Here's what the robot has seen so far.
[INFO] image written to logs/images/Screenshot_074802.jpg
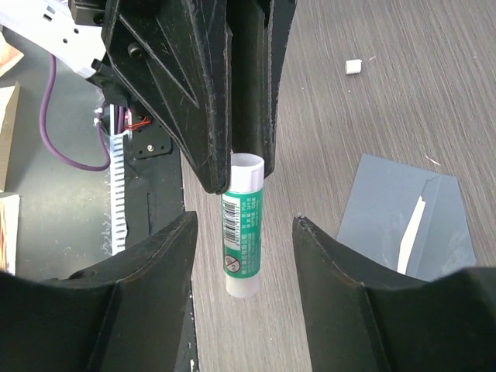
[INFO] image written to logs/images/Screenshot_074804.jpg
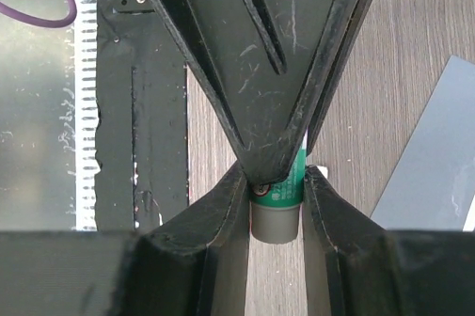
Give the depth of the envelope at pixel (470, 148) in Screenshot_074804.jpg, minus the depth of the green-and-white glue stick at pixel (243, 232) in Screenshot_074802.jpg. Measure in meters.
0.236 m.
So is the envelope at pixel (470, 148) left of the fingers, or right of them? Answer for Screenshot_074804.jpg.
Right.
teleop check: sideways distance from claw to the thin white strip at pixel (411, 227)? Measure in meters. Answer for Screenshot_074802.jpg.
Right: 0.224 m.
